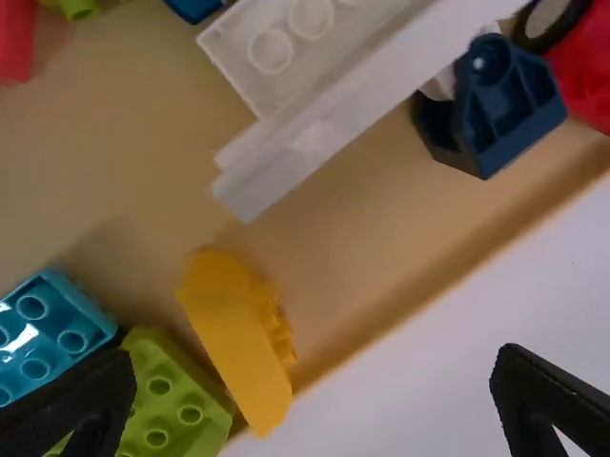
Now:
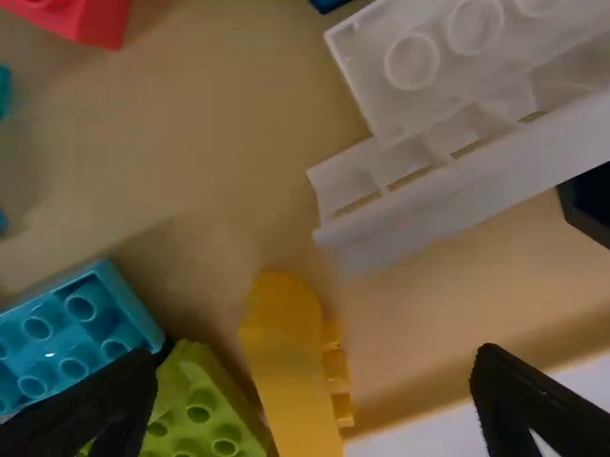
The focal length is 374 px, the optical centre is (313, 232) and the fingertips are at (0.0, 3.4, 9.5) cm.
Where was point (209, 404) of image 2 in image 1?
[168, 375]
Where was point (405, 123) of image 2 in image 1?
[279, 100]
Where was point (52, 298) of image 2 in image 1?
[5, 307]
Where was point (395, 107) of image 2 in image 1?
[268, 89]
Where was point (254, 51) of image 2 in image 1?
[144, 64]
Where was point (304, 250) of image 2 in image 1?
[224, 225]
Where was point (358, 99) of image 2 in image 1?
[237, 88]
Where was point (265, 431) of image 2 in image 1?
[229, 401]
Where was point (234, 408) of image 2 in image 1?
[194, 380]
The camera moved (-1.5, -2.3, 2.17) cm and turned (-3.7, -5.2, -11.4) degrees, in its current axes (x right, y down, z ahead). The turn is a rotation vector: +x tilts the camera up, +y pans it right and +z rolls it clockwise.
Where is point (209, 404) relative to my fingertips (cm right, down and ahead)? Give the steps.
In image 1: (168, 375)
Lens distortion: small
Without the rotation = (168, 375) rotated by (3.7, 5.2, 11.4) degrees = (187, 318)
Disparity in y = 318 − 404 = -86 px
Pixels from centre = 318 − 232 = 86 px
Depth = (focal length × move down − pixels from centre × move ahead) / disparity = (374 × (-2.3) − 86 × 2.17) / (-86) = (-860.2 − 186.62) / (-86) = -1046.82 / (-86) = 12.2 cm
Right of the camera = (x − centre x) × depth / focal length = (209 − 313) × 12.2 / 374 = -3.4 cm
Down from the camera = (y − centre y) × depth / focal length = (404 − 232) × 12.2 / 374 = 5.6 cm
From the fingertips = (right, down, depth) − fingertips = (-3.4, 5.6, 12.2) − (0.0, 3.4, 9.5) = (-3.4, 2.2, 2.7) cm
Would closing now pinch that exact spot? no
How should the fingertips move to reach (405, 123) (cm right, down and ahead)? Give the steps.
In image 1: (279, 100)
Lens distortion: small
Without the rotation = (279, 100) rotated by (3.7, 5.2, 11.4) degrees = (342, 72)
Disparity in x = 342 − 405 = -63 px
Pixels from centre = 342 − 313 = 29 px
Depth = (focal length × move right − pixels from centre × move ahead) / disparity = (374 × (-1.5) − 29 × 2.17) / (-63) = (-561 − 62.93) / (-63) = -623.93 / (-63) = 9.9 cm
Right of the camera = (x − centre x) × depth / focal length = (405 − 313) × 9.9 / 374 = 2.4 cm
Down from the camera = (y − centre y) × depth / focal length = (123 − 232) × 9.9 / 374 = -2.9 cm
From the fingertips = (right, down, depth) − fingertips = (2.4, -2.9, 9.9) − (0.0, 3.4, 9.5) = (2.4, -6.3, 0.4) cm
Would closing now pinch that exact spot? no
